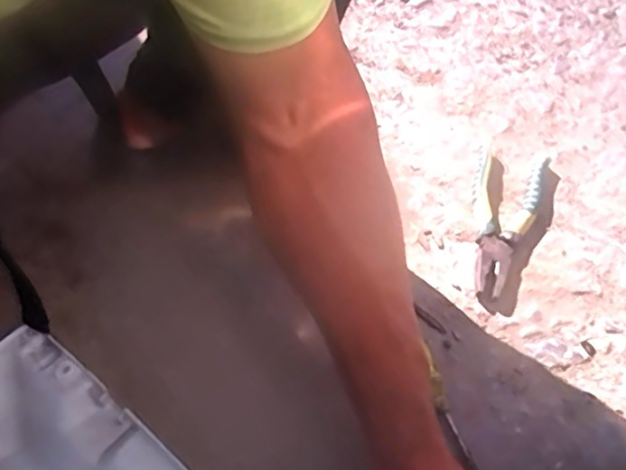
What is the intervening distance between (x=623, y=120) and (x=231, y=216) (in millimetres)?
475

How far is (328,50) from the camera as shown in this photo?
33.4 centimetres

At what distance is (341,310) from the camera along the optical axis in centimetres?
36.6

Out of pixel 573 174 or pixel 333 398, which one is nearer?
pixel 333 398

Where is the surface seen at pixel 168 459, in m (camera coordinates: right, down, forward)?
(-0.101, 0.157, 0.418)

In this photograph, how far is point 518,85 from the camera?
29.61 inches

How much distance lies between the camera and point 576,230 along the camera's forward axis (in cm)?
60.2

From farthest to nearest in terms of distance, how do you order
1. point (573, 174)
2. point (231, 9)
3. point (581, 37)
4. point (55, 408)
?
point (581, 37) > point (573, 174) > point (55, 408) > point (231, 9)

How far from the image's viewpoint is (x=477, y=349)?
528mm

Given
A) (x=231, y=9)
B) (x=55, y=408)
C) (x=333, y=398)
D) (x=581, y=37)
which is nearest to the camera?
(x=231, y=9)

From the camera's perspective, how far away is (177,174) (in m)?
0.623

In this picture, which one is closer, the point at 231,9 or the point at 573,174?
the point at 231,9

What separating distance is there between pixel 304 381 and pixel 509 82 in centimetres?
47.1

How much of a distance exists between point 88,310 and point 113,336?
0.124 ft

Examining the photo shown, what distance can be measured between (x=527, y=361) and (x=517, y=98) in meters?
0.355

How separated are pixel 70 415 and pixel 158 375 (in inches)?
3.29

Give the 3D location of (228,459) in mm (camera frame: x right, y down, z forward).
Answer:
(-68, 179, 478)

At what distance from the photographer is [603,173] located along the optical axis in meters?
0.662

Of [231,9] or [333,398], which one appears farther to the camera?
[333,398]

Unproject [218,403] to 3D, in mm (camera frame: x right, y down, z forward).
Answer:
(-80, 143, 508)

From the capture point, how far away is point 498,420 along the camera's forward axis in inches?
19.08

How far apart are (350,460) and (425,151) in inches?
13.89

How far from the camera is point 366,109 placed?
0.361 meters
